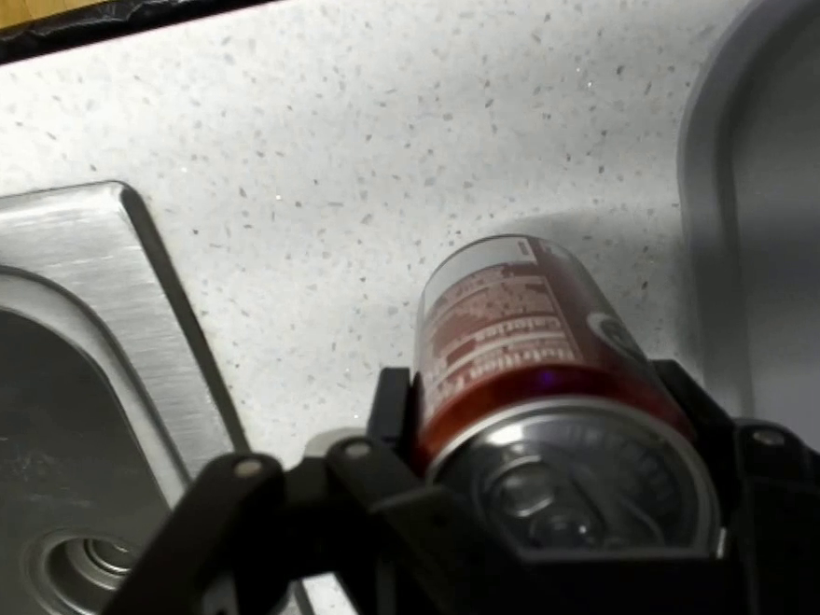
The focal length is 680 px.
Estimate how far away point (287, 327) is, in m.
0.263
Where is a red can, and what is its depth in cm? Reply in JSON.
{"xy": [555, 426], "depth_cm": 12.7}
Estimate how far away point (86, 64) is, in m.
0.221
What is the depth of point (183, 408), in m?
0.281
